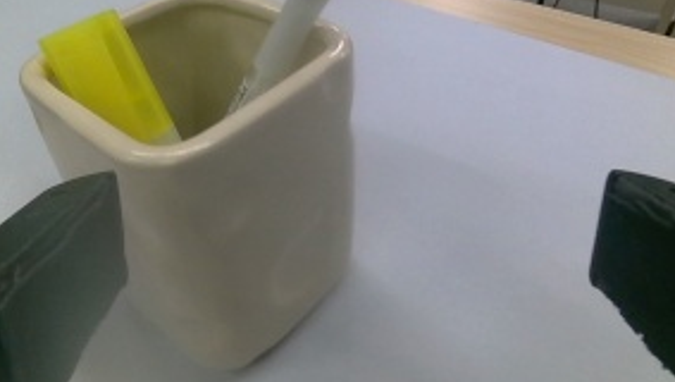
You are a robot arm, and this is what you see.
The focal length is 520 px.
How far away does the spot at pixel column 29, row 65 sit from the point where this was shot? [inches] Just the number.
5.7
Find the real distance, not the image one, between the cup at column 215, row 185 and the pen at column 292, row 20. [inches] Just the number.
2.3
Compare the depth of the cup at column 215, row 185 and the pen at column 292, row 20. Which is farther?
pen
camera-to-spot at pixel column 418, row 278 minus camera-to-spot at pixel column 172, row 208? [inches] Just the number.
3.8
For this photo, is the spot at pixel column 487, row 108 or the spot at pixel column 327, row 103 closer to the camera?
spot at pixel column 327, row 103
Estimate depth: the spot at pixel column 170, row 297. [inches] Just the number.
6.2
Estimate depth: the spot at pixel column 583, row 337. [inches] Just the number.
7.9
